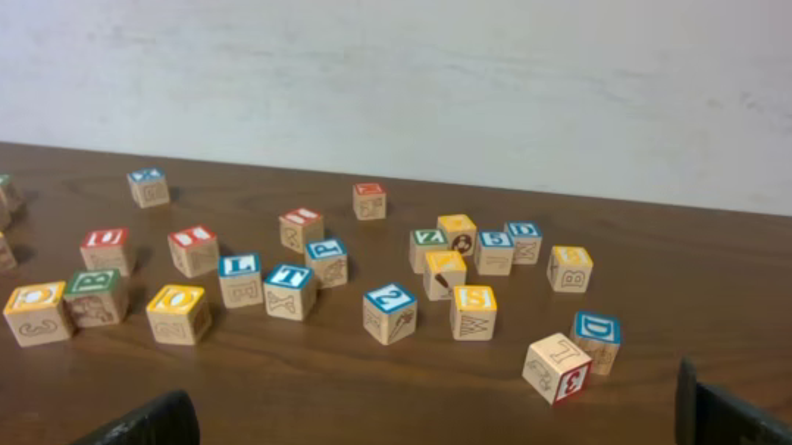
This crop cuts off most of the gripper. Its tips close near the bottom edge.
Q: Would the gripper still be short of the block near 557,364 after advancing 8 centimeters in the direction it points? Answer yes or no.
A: Yes.
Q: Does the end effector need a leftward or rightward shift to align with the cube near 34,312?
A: The answer is left.
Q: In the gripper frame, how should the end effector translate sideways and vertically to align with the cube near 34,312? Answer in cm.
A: The gripper should go 26.5 centimeters left and 9.0 centimeters down.
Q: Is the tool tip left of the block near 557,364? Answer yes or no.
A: Yes.
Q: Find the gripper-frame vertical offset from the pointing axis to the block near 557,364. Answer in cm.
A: It's 11.3 centimeters down in the gripper's frame.
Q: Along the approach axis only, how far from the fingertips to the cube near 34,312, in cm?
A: Still 19.5 centimeters.
